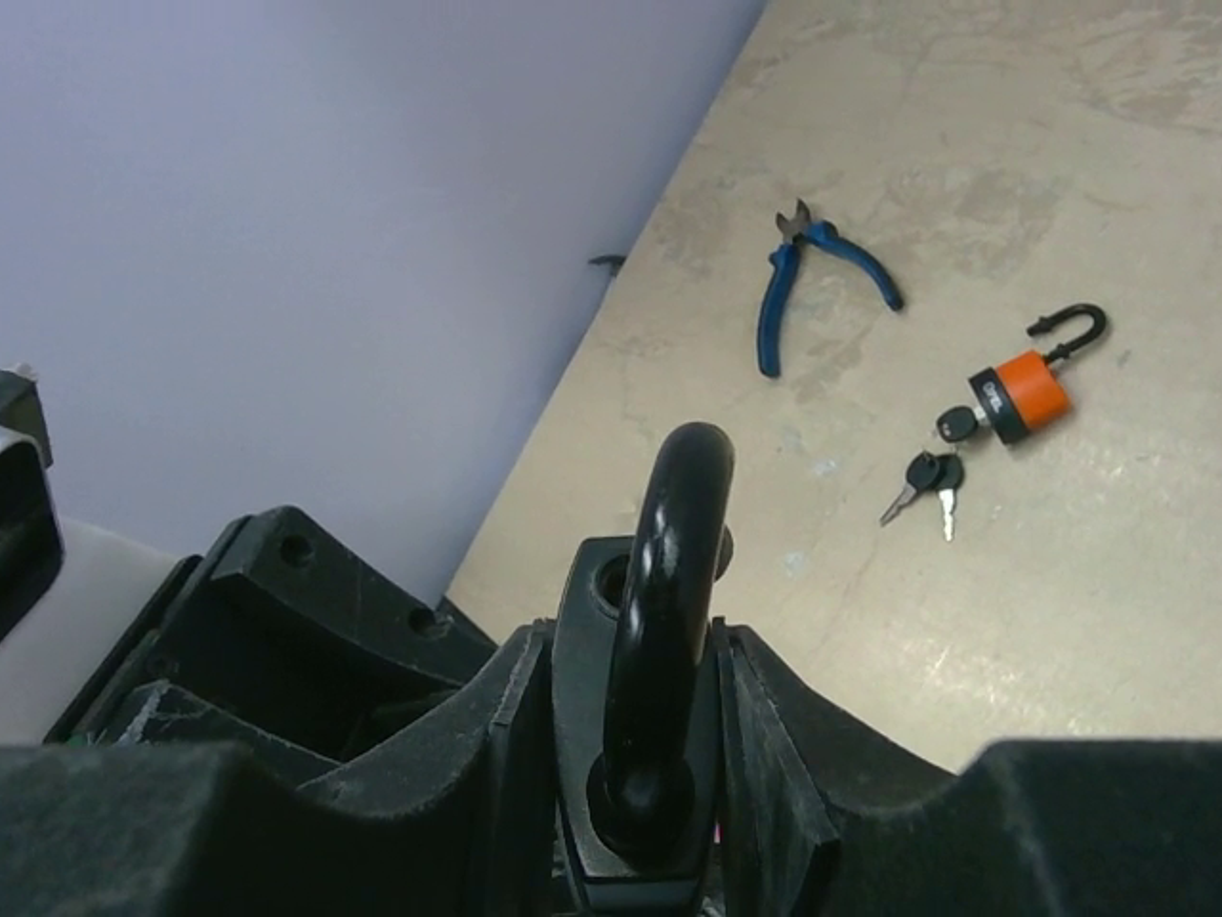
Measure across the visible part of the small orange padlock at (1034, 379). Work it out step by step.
True span ≈ 9.2 cm
Edges: (985, 422), (1106, 319)
Span in pixels = √((1106 - 985)² + (422 - 319)²) = 159 px
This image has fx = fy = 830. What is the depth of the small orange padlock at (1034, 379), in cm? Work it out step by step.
Depth = focal length · true span / span in pixels = 830 · 9.2 / 159 = 48.0 cm
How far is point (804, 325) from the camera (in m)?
0.634
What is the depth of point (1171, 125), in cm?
50.3
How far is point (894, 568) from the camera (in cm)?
51.2
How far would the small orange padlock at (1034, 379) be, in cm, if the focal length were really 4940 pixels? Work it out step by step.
Depth = focal length · true span / span in pixels = 4940 · 9.2 / 159 = 285.8 cm
